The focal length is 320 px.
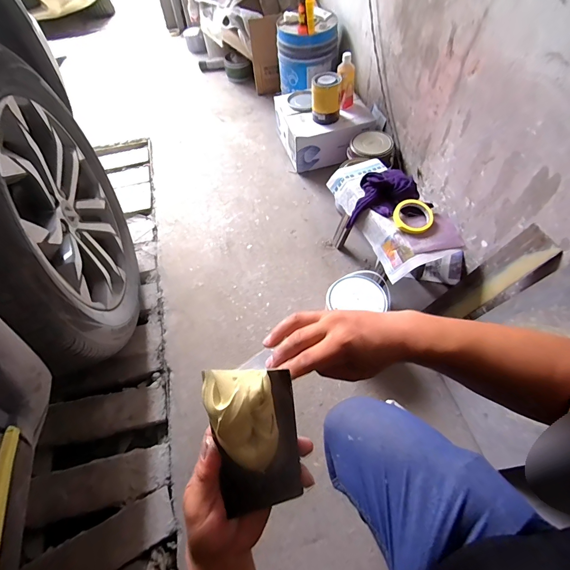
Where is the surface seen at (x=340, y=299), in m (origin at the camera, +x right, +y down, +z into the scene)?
(0.142, 0.036, 0.812)

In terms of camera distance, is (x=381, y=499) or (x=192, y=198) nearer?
(x=381, y=499)

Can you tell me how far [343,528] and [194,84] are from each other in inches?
84.22

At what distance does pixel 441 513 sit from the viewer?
0.42 meters

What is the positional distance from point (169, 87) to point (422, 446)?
213.0 cm

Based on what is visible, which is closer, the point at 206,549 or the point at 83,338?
the point at 206,549

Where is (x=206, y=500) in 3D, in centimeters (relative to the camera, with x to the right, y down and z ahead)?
(-6.5, 17.9, 26.3)

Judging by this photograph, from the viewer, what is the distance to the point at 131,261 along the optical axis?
107.7 centimetres

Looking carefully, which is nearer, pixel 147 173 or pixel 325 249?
pixel 325 249

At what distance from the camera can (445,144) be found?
3.070ft

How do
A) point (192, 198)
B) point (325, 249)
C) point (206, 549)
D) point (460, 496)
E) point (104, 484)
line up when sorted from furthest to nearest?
point (192, 198) → point (325, 249) → point (104, 484) → point (460, 496) → point (206, 549)

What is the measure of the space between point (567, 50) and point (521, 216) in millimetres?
323

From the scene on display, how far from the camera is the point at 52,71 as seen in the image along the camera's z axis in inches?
34.07

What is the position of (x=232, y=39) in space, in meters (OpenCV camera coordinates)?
(-0.258, -1.205, 1.553)

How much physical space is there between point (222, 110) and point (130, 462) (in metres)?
1.62

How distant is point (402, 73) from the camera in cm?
105.1

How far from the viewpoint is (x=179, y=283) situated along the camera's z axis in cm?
105.8

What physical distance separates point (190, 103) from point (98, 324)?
148.6cm

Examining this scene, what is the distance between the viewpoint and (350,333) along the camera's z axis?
30.5 centimetres

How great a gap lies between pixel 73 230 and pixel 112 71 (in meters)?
1.73

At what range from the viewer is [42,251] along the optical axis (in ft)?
1.96

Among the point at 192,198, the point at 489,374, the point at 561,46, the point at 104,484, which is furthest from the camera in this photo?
the point at 192,198

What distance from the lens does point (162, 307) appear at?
41.12 inches
